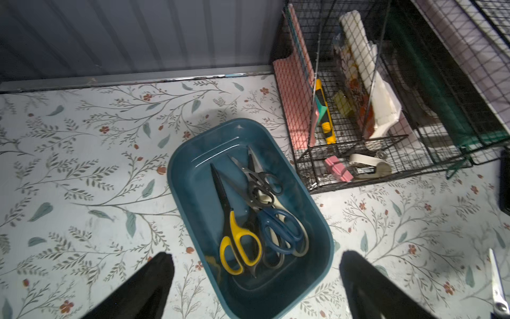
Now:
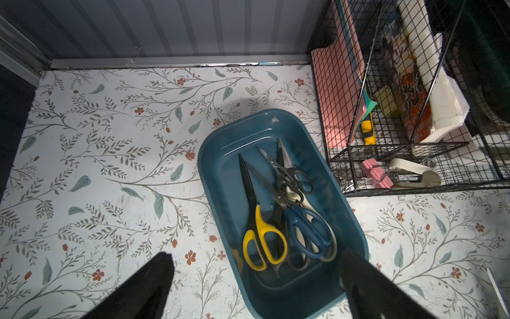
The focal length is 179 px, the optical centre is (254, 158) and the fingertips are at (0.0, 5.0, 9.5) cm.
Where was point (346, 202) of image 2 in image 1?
[311, 199]
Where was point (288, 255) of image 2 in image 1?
[264, 255]
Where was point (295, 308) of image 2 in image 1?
[272, 305]
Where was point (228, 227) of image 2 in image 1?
[203, 237]
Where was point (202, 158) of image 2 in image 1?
[172, 171]
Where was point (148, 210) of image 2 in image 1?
[120, 230]
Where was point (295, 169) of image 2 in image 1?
[265, 173]
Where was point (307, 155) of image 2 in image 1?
[275, 159]
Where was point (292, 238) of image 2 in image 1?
[266, 239]
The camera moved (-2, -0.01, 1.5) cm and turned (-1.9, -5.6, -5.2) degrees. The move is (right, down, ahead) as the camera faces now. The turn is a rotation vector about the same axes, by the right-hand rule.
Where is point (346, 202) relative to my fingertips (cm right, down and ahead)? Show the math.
In image 1: (311, 199)
Lens distortion: small
Without the rotation = (311, 199) rotated by (1.9, 5.6, 5.2) degrees = (327, 200)
Disparity in x = 327 - 346 = -19 px
Pixels from centre = 327 - 254 = 73 px
Depth = (focal length · move right - pixels from centre · move ahead) / disparity = (179 · (-2) - 73 · 1.5) / (-19) = (-358 - 109.5) / (-19) = -467.5 / (-19) = 24.6 cm
Right of the camera ≈ 12.7 cm
Down from the camera ≈ 5.6 cm
Offset = (right, down, depth) - fingertips = (12.7, 5.6, 24.6) - (0.0, 5.0, 9.5) = (12.7, 0.6, 15.1) cm
Between the fingers? no
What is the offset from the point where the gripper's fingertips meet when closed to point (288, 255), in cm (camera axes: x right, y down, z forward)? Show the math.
In image 1: (264, 255)
Lens distortion: small
Without the rotation = (264, 255) rotated by (1.9, 5.6, 5.2) degrees = (273, 249)
Disparity in x = 273 - 288 = -15 px
Pixels from centre = 273 - 254 = 19 px
Depth = (focal length · move right - pixels from centre · move ahead) / disparity = (179 · (-2) - 19 · 1.5) / (-15) = (-358 - 28.5) / (-15) = -386.5 / (-15) = 25.8 cm
Right of the camera ≈ 4.9 cm
Down from the camera ≈ 13.1 cm
Offset = (right, down, depth) - fingertips = (4.9, 13.1, 25.8) - (0.0, 5.0, 9.5) = (4.9, 8.1, 16.3) cm
Between the fingers? no
